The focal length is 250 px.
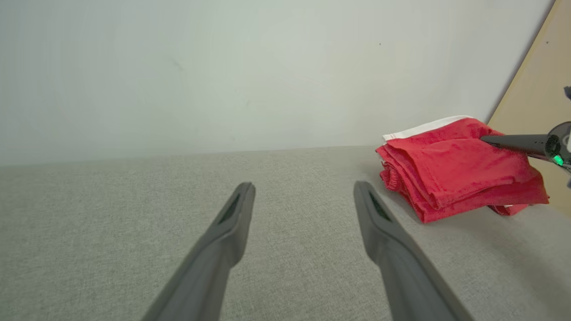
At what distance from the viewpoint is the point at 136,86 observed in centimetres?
49.6

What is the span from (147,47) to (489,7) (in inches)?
39.21

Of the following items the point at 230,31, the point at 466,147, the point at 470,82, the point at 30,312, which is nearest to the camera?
the point at 30,312

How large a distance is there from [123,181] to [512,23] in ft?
4.062

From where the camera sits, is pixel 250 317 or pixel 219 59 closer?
pixel 250 317

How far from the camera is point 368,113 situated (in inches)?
30.67

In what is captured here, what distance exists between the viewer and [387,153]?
33.0 cm

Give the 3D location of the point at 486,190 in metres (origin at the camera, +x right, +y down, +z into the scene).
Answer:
(0.252, 0.038, 0.298)

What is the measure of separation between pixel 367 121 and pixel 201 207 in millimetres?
669

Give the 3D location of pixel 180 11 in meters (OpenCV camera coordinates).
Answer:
(-0.198, -0.280, 0.459)

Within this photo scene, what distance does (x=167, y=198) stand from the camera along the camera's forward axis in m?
0.256

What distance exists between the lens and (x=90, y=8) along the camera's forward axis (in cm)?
40.8

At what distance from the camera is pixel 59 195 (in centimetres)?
24.7

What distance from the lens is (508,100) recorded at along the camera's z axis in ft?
3.297

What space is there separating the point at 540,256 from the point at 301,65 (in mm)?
555

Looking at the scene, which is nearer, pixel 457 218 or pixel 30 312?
pixel 30 312

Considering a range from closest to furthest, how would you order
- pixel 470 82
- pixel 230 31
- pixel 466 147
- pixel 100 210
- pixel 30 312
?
pixel 30 312, pixel 100 210, pixel 466 147, pixel 230 31, pixel 470 82

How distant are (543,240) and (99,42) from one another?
762 millimetres

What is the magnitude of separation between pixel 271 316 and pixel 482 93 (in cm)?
119.7

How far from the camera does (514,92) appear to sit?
0.980 metres

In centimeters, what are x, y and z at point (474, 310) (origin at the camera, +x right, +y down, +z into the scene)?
(16.1, 12.9, 20.4)

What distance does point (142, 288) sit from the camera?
174mm

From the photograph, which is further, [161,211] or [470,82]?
[470,82]
